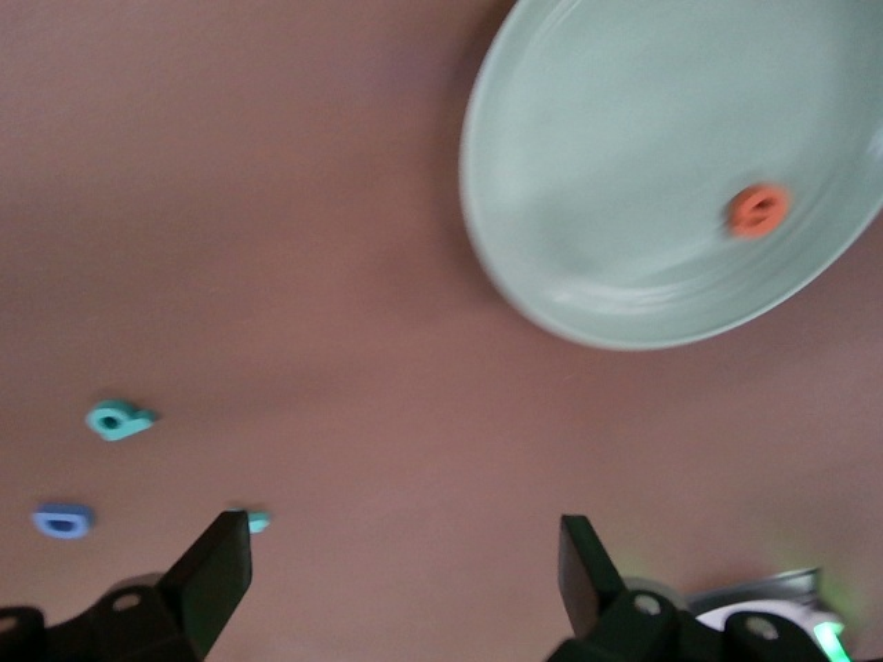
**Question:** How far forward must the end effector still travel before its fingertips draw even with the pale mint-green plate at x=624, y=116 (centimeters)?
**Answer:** 9.1 centimeters

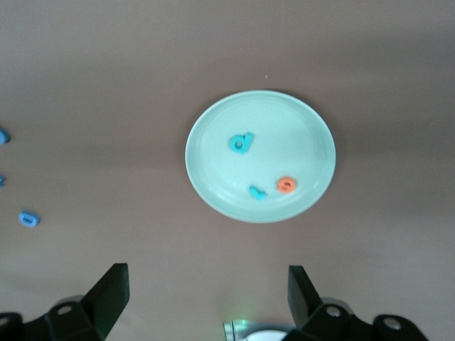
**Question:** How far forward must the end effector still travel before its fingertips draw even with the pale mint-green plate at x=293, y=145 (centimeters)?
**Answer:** 21.5 centimeters

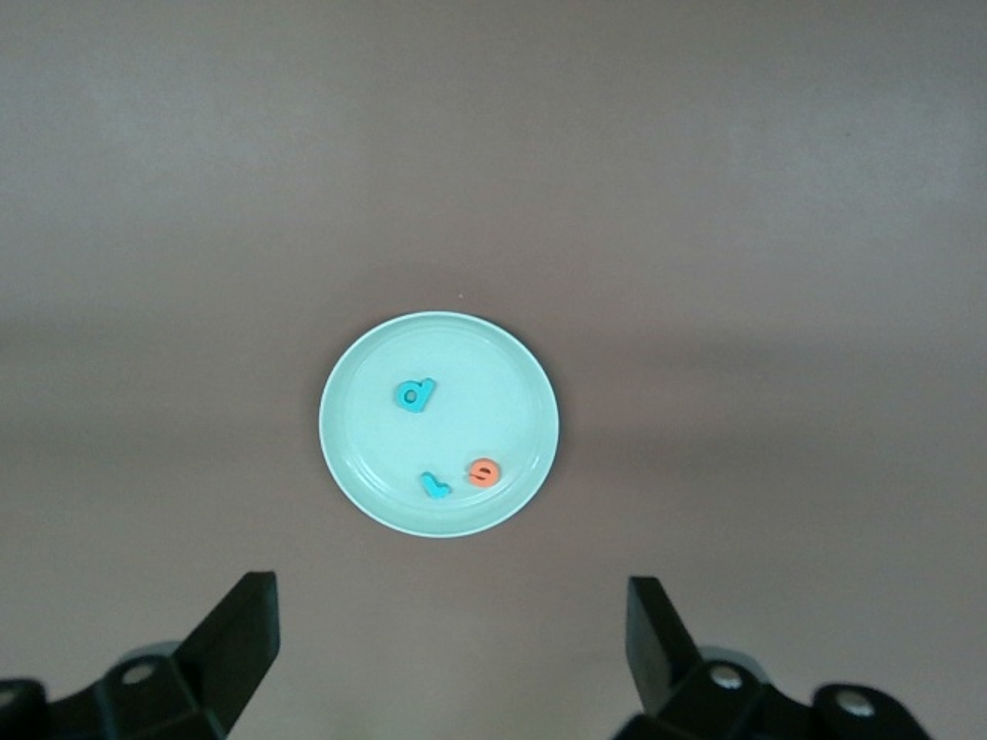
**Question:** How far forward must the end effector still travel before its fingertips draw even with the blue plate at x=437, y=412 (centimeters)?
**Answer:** 35.1 centimeters

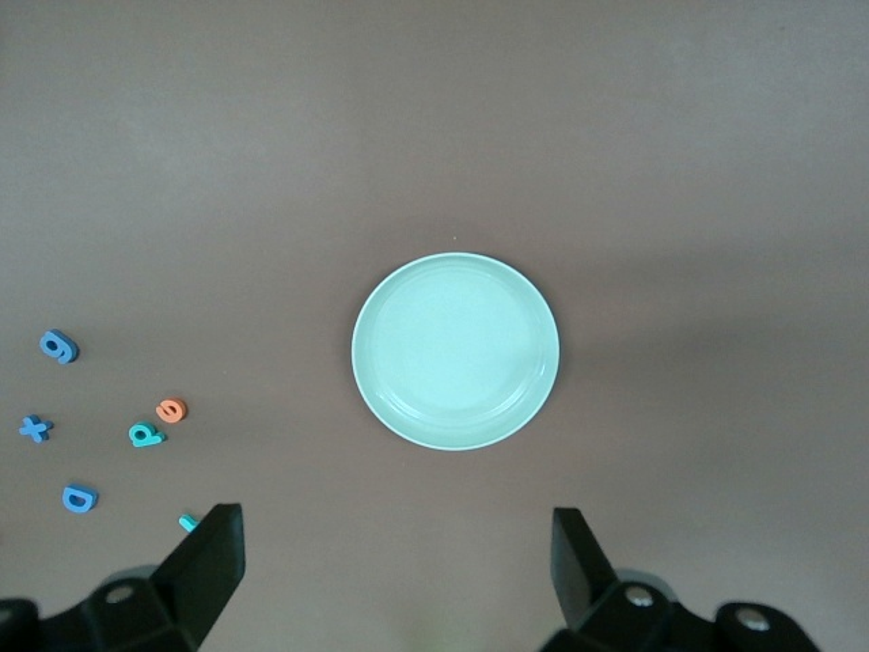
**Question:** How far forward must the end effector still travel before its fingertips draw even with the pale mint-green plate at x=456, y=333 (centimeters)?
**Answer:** 35.9 centimeters

